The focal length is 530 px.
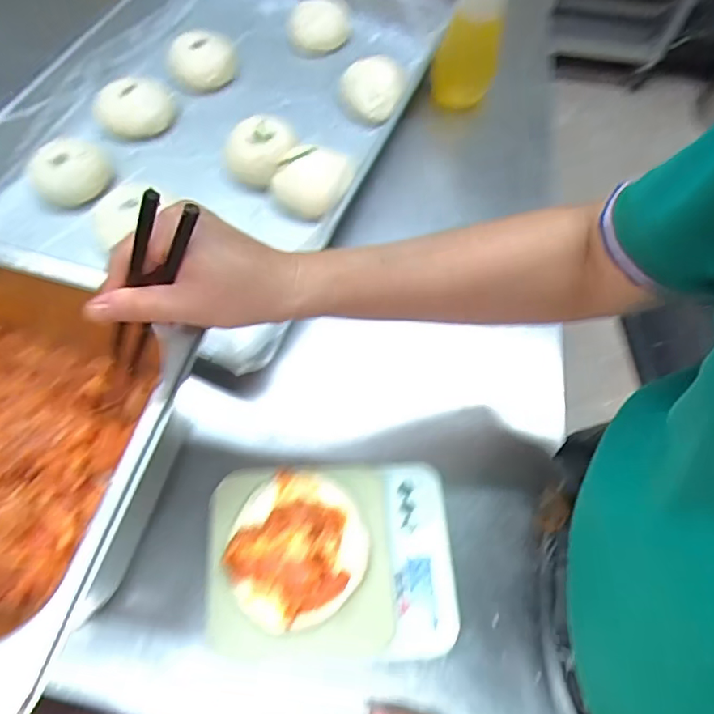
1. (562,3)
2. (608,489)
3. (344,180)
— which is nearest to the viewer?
(608,489)

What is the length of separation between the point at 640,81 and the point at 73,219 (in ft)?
6.557

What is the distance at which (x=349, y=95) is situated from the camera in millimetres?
666

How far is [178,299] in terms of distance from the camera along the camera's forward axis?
30.5 centimetres

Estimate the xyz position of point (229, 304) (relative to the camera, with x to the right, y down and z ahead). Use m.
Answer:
(-0.075, -0.031, 0.312)

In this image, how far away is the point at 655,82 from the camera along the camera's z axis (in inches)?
74.20

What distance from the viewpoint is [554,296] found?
1.168 ft

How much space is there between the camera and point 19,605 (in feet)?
1.332

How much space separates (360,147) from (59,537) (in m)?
0.563

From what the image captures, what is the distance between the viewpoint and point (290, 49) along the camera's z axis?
2.506ft

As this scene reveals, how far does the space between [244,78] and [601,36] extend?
1666 mm

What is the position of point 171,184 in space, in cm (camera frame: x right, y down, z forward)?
(-22.7, -21.1, 64.6)

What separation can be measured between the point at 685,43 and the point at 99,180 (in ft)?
7.101

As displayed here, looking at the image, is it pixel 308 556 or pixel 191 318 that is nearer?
pixel 191 318

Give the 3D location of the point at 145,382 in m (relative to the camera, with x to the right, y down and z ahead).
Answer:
(-0.187, 0.023, 0.466)

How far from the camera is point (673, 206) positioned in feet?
0.914

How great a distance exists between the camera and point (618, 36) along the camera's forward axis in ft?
6.221

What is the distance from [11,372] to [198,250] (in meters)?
0.286

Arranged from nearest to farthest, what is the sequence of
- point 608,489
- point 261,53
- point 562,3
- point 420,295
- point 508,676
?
point 608,489, point 420,295, point 508,676, point 261,53, point 562,3

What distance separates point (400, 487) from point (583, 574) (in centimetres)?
17.2

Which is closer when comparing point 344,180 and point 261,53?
point 344,180

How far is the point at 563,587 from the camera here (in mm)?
353
